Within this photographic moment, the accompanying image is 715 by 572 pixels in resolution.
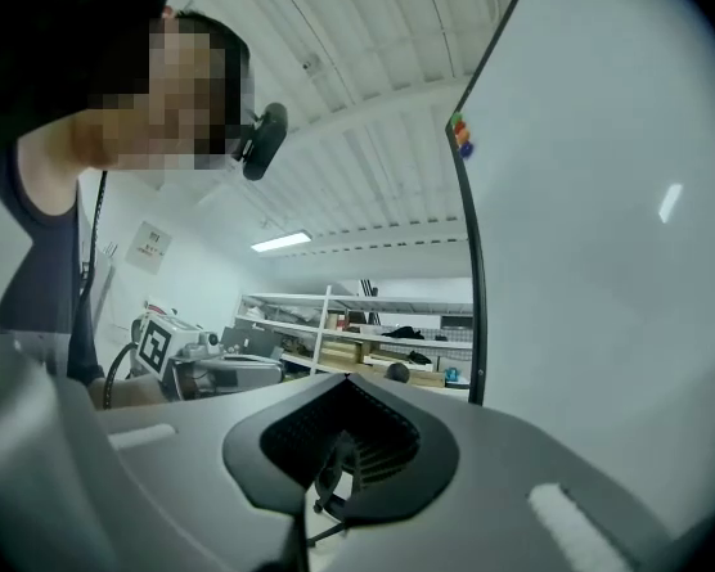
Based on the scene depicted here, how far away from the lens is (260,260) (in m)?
3.49

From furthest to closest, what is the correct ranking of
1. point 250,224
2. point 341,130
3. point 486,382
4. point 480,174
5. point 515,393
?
1. point 250,224
2. point 341,130
3. point 480,174
4. point 486,382
5. point 515,393

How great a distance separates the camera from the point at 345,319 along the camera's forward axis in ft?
7.45

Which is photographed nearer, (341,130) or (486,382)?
(486,382)

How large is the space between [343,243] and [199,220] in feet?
7.41

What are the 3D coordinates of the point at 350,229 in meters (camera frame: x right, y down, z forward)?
(-0.098, -0.814, 2.723)

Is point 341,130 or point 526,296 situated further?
point 341,130

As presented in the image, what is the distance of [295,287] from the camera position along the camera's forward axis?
161.71 inches

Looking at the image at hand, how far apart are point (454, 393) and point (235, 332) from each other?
281.7 cm

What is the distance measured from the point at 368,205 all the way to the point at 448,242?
1.29 metres

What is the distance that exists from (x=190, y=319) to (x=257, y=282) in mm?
1402

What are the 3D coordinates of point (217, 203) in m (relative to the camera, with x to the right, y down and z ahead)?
(-2.048, -1.215, 2.339)

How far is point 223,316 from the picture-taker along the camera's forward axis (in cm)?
276.2

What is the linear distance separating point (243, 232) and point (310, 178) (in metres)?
1.93

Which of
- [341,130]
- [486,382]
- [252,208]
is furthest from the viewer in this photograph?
[252,208]

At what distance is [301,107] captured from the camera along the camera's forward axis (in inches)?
45.71

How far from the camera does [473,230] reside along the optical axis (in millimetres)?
235

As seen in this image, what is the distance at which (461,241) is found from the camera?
2544 millimetres

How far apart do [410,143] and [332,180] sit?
884mm

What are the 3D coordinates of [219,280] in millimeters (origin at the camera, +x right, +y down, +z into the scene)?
(-2213, -74, 2702)

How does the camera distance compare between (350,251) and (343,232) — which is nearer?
(343,232)

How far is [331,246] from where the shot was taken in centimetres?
291.8

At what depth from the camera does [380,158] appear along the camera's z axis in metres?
1.58
